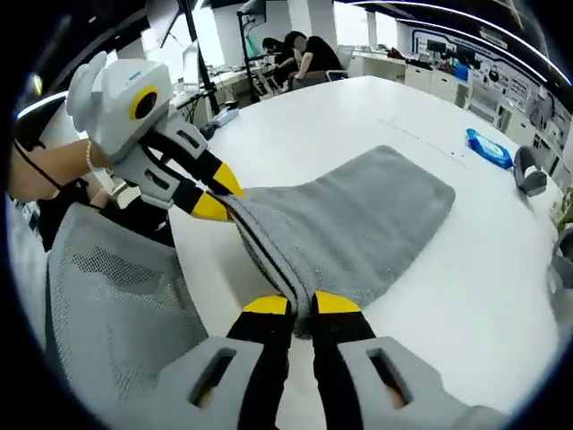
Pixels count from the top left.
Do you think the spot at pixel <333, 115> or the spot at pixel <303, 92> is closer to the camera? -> The spot at pixel <333, 115>
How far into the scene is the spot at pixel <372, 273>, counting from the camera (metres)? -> Roughly 0.191 meters
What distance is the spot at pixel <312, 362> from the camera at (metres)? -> Roughly 0.149 meters
